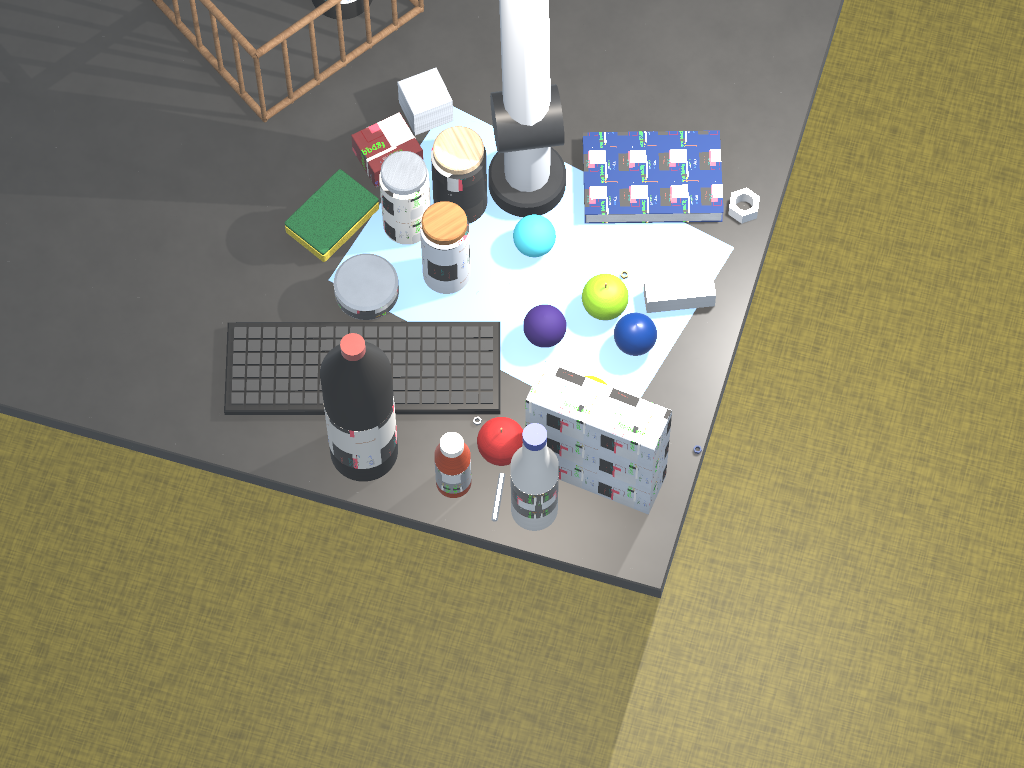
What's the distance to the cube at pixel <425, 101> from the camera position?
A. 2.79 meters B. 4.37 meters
B
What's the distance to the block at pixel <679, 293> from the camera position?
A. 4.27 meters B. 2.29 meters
A
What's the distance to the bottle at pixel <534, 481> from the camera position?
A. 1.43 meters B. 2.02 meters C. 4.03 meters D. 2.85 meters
C
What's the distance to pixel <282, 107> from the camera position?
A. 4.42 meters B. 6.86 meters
A
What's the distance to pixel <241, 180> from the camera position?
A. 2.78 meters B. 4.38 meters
B
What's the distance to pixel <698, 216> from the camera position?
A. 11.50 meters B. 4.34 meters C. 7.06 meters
B
